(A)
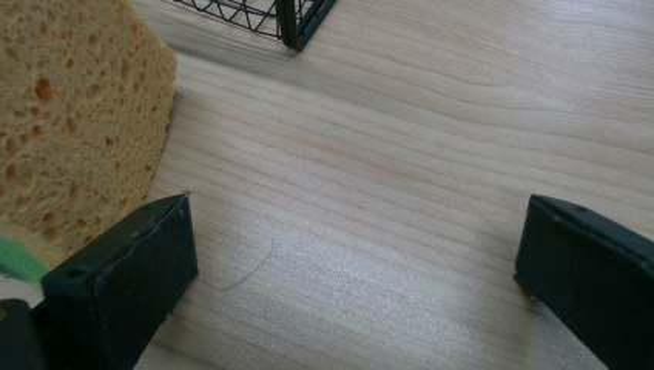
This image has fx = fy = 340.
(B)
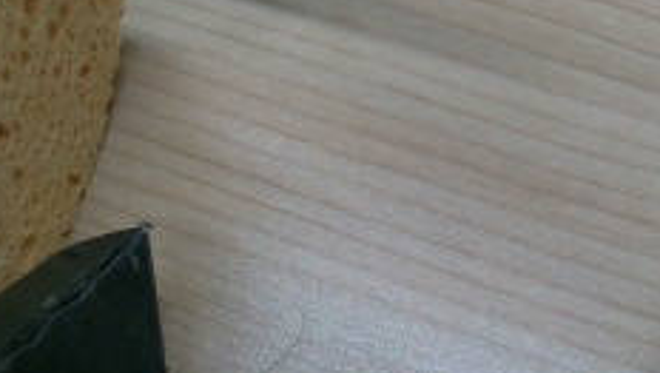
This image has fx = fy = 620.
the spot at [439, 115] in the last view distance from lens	0.116 m.
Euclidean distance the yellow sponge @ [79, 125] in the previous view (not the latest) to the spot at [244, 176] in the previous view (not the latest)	0.047 m.
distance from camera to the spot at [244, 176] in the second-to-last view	0.110 m.
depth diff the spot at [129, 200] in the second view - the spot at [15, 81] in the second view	0.021 m.
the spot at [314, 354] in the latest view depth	0.097 m.
